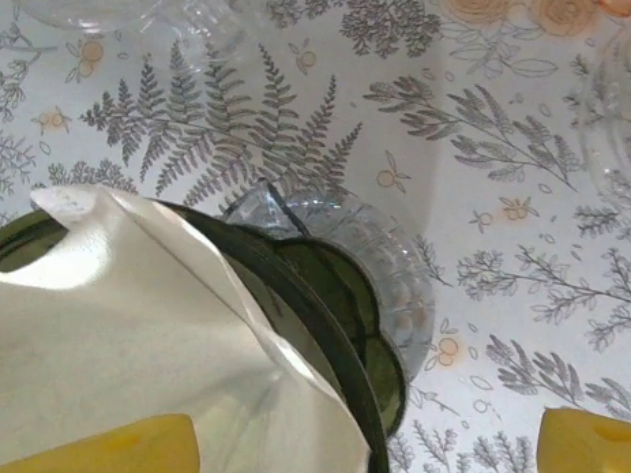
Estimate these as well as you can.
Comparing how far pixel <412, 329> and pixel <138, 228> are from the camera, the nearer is pixel <138, 228>.
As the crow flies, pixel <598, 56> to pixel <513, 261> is 10 cm.
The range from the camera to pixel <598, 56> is 23 cm.
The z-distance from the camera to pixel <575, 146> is 24 cm.
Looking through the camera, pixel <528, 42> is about 24 cm away.
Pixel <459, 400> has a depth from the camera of 25 cm.
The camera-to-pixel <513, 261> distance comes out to 25 cm.
